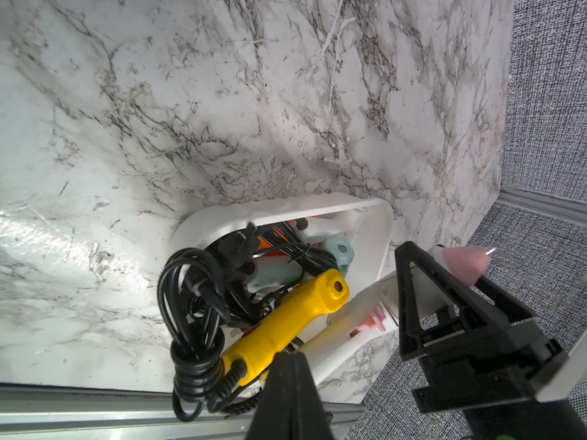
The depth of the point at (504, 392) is 13 centimetres.
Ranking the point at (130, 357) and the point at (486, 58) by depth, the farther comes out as the point at (486, 58).
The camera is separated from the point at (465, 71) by 38 centimetres.
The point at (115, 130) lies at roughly 15 centimetres from the camera.
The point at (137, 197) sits 17 centimetres from the camera.
